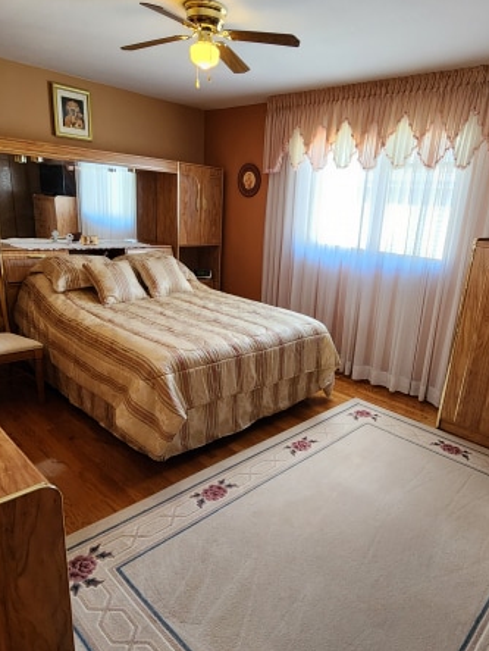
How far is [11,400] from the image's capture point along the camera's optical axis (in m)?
3.15

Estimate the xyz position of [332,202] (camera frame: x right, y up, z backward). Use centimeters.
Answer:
(80, 109, -381)

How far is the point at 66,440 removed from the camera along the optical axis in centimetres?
265

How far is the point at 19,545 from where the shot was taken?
3.53ft

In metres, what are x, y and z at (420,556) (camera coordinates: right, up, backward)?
(0.77, -1.01, -1.79)

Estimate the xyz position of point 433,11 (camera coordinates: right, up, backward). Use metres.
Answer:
(0.94, 1.54, -2.10)

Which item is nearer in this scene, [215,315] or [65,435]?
[65,435]

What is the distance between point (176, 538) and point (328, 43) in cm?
288

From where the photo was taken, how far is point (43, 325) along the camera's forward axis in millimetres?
3247

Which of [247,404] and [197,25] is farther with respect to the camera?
[247,404]

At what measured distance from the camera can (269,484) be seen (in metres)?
2.27

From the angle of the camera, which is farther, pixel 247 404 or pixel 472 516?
pixel 247 404

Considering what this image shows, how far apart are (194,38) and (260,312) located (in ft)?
5.74

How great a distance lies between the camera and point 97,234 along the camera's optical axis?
4116 millimetres

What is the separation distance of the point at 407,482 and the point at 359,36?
2571mm

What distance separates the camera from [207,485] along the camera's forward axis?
2.25 m

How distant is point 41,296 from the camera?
3388mm

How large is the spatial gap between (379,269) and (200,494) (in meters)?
2.35

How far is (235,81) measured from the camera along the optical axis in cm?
363

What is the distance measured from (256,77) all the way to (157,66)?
75cm

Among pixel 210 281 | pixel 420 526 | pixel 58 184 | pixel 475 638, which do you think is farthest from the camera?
pixel 210 281

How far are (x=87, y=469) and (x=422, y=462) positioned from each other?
6.31 feet

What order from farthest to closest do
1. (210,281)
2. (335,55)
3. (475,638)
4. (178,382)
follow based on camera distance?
(210,281)
(335,55)
(178,382)
(475,638)
